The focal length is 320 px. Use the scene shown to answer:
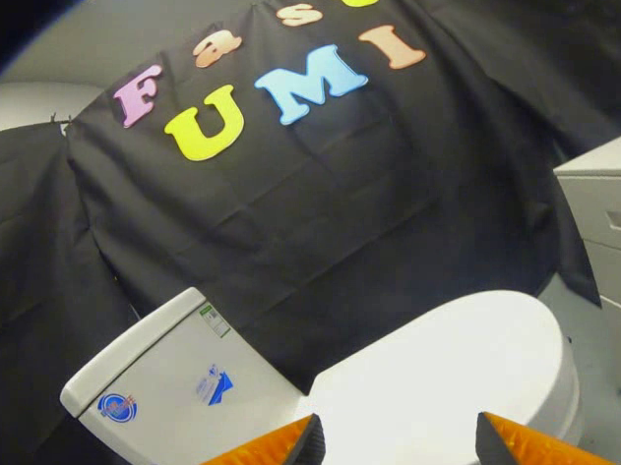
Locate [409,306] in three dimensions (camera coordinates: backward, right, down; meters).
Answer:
(-1.003, 0.325, 0.279)

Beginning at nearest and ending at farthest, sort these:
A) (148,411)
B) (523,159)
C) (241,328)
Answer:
(148,411), (523,159), (241,328)

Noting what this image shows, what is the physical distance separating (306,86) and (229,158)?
415 millimetres

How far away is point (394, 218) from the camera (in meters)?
1.020

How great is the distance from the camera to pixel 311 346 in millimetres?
1066

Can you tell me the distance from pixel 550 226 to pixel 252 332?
115.7 centimetres

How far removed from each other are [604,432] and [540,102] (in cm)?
105.7

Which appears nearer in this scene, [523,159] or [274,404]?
[274,404]

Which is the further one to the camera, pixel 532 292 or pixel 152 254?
pixel 152 254

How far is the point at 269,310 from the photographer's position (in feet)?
3.604

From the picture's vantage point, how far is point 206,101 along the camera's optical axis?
1225mm

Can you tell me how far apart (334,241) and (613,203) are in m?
0.869

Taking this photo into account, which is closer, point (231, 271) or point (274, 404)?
point (274, 404)

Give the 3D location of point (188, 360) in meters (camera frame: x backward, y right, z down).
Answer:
(-0.391, -0.180, 0.185)

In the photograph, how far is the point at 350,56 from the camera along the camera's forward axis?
3.610ft

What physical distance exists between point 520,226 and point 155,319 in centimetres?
110.1

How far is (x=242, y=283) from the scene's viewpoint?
112.2cm

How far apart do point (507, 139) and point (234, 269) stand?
3.577 ft

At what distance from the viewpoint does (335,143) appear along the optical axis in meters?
1.078

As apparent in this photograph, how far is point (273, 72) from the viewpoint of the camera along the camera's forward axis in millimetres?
1165

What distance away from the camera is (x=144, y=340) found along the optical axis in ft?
1.181

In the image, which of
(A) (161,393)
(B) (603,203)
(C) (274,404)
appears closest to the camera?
(B) (603,203)

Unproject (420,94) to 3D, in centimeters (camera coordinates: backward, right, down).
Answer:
(-103.1, 34.9, -59.0)
